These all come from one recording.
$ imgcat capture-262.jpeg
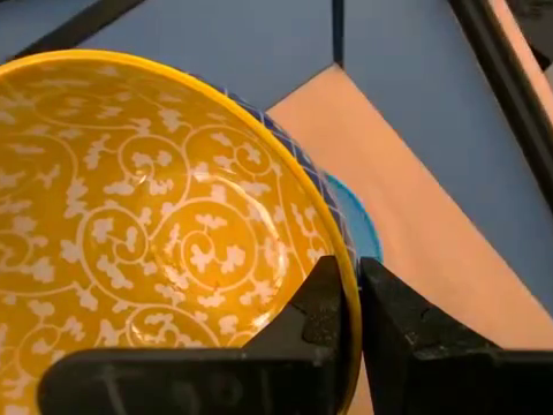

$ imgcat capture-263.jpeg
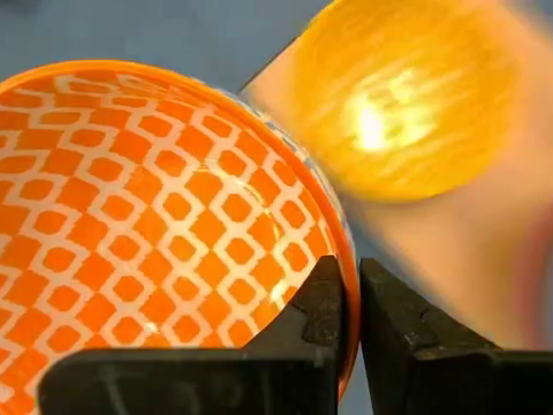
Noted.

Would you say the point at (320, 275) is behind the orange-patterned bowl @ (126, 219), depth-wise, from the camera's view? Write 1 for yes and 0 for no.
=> 0
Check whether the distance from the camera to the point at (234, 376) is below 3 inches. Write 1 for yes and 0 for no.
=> 1
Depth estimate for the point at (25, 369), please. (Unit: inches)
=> Looking through the camera, the point at (25, 369) is about 5.3 inches away.
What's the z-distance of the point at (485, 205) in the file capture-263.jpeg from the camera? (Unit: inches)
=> The image puts the point at (485, 205) in the file capture-263.jpeg at a depth of 9.9 inches.
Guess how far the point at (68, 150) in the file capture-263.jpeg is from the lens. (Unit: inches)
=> The image puts the point at (68, 150) in the file capture-263.jpeg at a depth of 5.2 inches.
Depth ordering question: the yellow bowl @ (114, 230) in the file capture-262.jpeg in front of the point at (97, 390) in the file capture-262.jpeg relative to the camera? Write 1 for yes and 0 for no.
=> 0
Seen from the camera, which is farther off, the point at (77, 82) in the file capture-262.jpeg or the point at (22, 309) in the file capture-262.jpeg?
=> Between the point at (77, 82) in the file capture-262.jpeg and the point at (22, 309) in the file capture-262.jpeg, the more distant from the lens is the point at (22, 309) in the file capture-262.jpeg.
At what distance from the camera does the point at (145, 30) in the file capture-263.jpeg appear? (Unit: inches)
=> The scene depth at the point at (145, 30) in the file capture-263.jpeg is 15.1 inches.
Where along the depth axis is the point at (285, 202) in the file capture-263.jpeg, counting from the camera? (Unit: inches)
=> From where the picture was taken, the point at (285, 202) in the file capture-263.jpeg is about 5.1 inches away.
